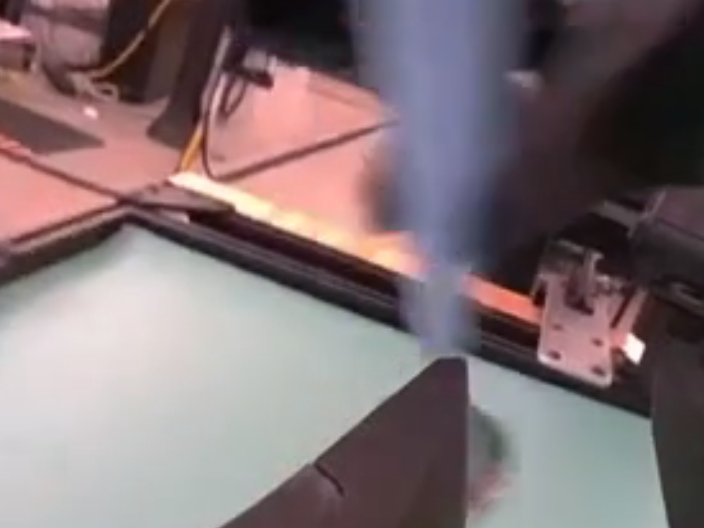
Which is farther out, the spot at (88,208) or the spot at (372,396)?
The spot at (88,208).

Which is farther out, the spot at (32,470) or the spot at (113,360)?
The spot at (113,360).

please estimate depth for the spot at (34,329)
Round it.
Approximately 42 cm.

Say the depth of the spot at (597,454). Round it.
Approximately 45 cm.

Depth of the spot at (170,354) from the viewer? Round it.
Approximately 44 cm.

